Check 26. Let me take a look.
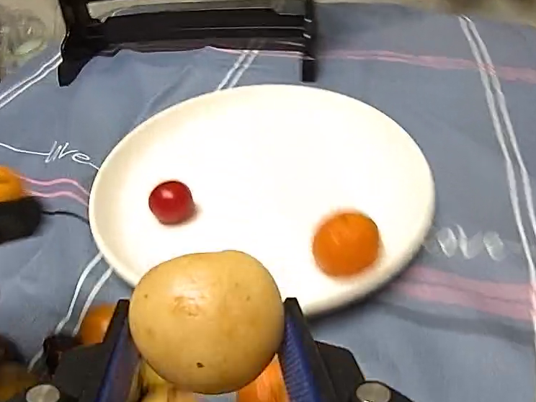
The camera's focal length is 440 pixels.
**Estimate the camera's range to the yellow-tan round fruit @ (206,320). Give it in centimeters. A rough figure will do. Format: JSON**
{"answer_cm": 9}

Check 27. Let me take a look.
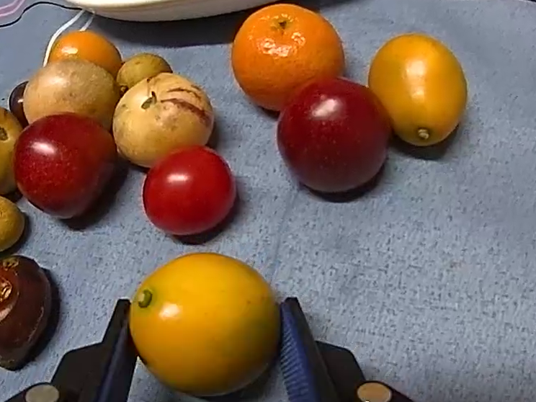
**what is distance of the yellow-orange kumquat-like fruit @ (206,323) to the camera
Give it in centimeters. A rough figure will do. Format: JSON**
{"answer_cm": 10}

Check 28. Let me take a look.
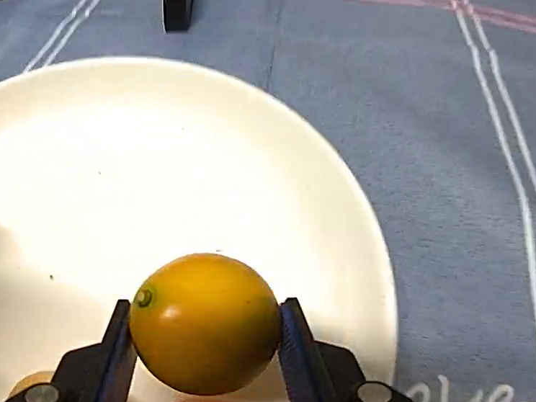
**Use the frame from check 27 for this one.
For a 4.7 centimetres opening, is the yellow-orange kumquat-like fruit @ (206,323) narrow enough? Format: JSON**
{"answer": true}

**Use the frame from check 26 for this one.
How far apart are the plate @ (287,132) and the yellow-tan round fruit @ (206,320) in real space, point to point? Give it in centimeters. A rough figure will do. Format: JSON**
{"answer_cm": 32}

